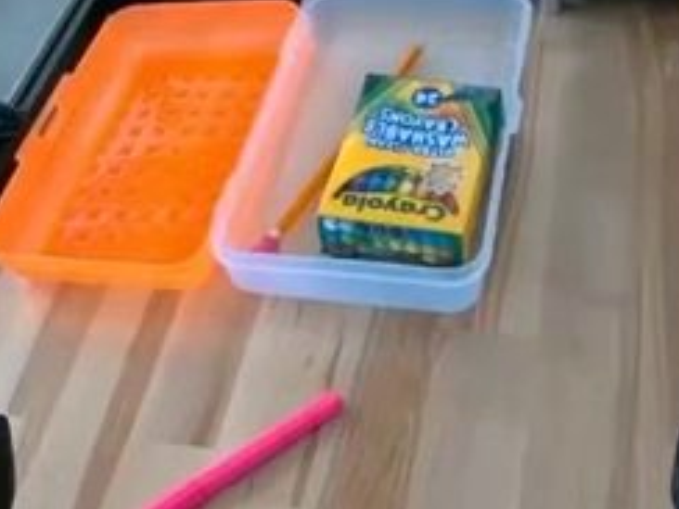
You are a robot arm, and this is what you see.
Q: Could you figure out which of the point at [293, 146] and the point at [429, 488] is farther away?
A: the point at [293, 146]
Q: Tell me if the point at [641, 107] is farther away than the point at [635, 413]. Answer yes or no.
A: yes
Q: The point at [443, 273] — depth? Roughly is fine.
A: approx. 0.41 metres
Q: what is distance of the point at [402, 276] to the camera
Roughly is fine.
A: approx. 0.41 metres
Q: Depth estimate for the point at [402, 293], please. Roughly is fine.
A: approx. 0.42 metres
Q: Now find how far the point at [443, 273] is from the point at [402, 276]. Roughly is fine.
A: approx. 0.02 metres
